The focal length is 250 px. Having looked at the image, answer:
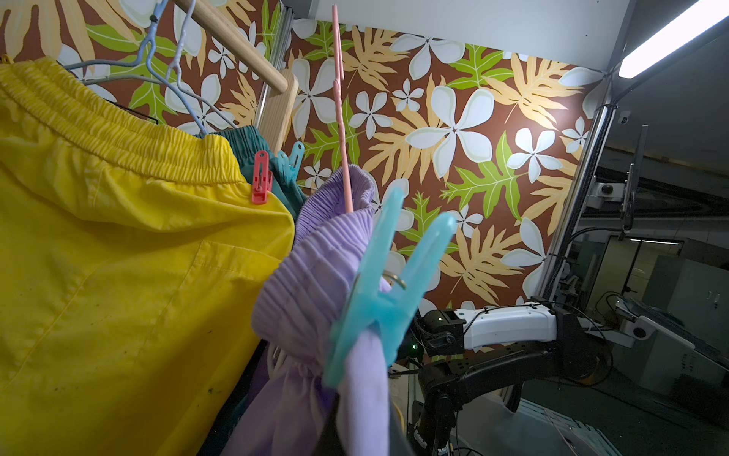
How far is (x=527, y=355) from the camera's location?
494 millimetres

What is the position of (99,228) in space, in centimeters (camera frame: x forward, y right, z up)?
(23.6, -24.4, -0.3)

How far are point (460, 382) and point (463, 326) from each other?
0.334 feet

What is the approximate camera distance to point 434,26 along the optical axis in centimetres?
80.2

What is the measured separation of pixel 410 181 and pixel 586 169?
47.4 centimetres

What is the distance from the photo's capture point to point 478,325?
483 millimetres

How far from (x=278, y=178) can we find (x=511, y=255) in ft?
2.408

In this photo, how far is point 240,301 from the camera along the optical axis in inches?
7.93

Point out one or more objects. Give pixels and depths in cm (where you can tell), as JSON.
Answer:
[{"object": "teal clothespin", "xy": [297, 157], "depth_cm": 27.8}, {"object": "light blue clothespin", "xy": [384, 310]}, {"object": "red-pink clothespin", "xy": [261, 177], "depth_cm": 23.9}]

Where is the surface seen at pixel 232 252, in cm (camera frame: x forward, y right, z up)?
(22.0, -11.3, -2.2)

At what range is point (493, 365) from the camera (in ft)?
1.624

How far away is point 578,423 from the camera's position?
76.5cm

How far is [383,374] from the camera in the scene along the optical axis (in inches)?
2.81

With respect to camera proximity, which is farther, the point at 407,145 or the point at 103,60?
the point at 407,145

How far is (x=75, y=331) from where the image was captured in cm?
21.1

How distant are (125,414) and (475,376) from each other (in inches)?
20.27

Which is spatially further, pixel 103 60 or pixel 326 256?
pixel 103 60

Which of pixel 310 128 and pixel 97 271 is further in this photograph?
pixel 310 128
